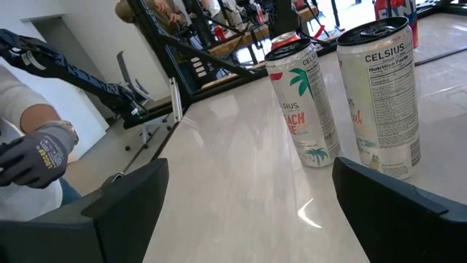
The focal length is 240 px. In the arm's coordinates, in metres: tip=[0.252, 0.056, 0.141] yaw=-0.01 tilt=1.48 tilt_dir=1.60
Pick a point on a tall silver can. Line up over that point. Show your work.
Tall silver can: pixel (375, 50)
Going straight down, the gripper lands: below the picture
Offset right in the picture ≈ 0.113 m
Offset up in the picture ≈ 0.115 m
Picture right, in the arm's axes = (cos(yaw), sin(yaw)) = (cos(-0.01), sin(-0.01)) = (1.000, -0.010)
Picture up, in the arm's axes = (-sin(yaw), cos(yaw)) = (0.010, 1.000)
Move = offset right * picture right + offset up * picture up = 0.113 * (1.000, -0.010) + 0.115 * (0.010, 1.000) = (0.114, 0.114) m
New position = tip + move = (0.252, 0.056) + (0.114, 0.114) = (0.366, 0.170) m
Distance to move = sqrt(0.114^2 + 0.114^2) = 0.161 m
Already lined up (within 0.02 m)? 0.161 >= 0.02, so no
